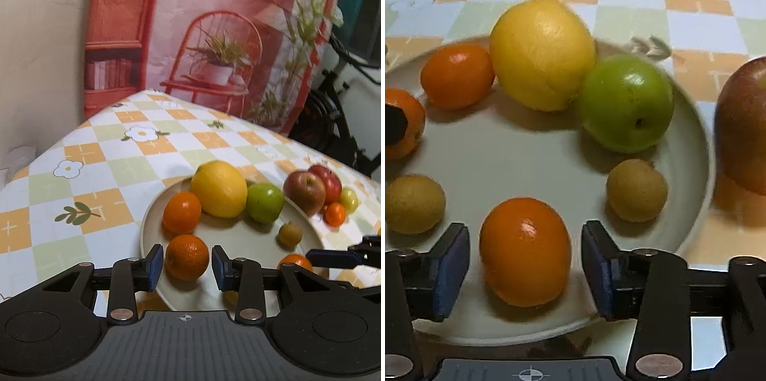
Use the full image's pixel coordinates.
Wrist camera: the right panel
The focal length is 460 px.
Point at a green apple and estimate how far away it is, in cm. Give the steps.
Location: (628, 104)
Opposite edges: (607, 149), (644, 60)
Apparent size = sqrt((644 - 607)**2 + (149 - 60)**2) = 96 px
Actual size ~ 4.6 cm
Depth = focal length * actual size / apparent size = 460 * 4.6 / 96 = 22.0 cm
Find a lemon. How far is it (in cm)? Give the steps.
Location: (544, 55)
Opposite edges: (514, 101), (565, 5)
Apparent size = sqrt((565 - 514)**2 + (101 - 5)**2) = 109 px
Actual size ~ 5.8 cm
Depth = focal length * actual size / apparent size = 460 * 5.8 / 109 = 24.5 cm
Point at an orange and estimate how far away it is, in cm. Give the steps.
Location: (525, 251)
Opposite edges: (525, 197), (525, 308)
Apparent size = 308 - 197 = 111 px
Actual size ~ 3.5 cm
Depth = focal length * actual size / apparent size = 460 * 3.5 / 111 = 14.5 cm
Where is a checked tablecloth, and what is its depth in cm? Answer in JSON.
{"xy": [700, 3], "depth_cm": 34.4}
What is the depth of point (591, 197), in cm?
21.0
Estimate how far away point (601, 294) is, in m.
0.104
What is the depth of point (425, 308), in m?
0.096
